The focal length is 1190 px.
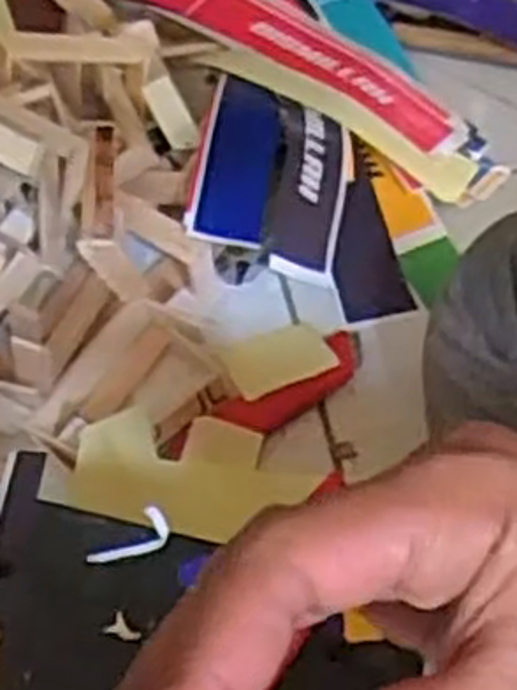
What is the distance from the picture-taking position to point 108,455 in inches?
23.71

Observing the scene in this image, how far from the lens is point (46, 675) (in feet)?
1.46

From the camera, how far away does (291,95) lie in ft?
2.47

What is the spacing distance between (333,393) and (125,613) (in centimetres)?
24.4

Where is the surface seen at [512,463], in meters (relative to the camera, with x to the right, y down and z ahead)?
(0.047, 0.022, 0.217)

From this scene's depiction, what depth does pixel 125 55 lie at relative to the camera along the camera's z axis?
74.9cm

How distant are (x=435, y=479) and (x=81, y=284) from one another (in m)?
0.50

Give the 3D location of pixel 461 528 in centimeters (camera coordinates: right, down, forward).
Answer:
(3.6, 3.3, 21.1)

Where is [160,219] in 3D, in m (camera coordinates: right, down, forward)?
(-0.056, -0.072, 0.683)

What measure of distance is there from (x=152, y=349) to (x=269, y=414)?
81 millimetres

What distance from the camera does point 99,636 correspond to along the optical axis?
1.484 feet

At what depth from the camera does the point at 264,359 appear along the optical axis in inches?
26.92

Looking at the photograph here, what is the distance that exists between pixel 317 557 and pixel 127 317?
48.2 centimetres

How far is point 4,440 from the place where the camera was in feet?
2.11

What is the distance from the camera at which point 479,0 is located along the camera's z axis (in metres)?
0.83

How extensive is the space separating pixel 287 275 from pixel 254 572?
1.603ft

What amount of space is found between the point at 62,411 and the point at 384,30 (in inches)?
14.23

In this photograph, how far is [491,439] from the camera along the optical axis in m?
0.22
